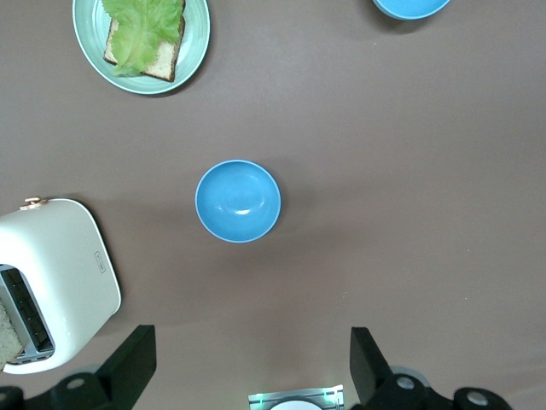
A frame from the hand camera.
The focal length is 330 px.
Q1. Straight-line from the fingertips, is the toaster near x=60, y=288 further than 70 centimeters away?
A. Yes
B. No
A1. B

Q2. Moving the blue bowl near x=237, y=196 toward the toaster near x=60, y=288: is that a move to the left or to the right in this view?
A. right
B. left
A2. B

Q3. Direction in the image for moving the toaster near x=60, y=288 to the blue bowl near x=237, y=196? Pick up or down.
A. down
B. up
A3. B

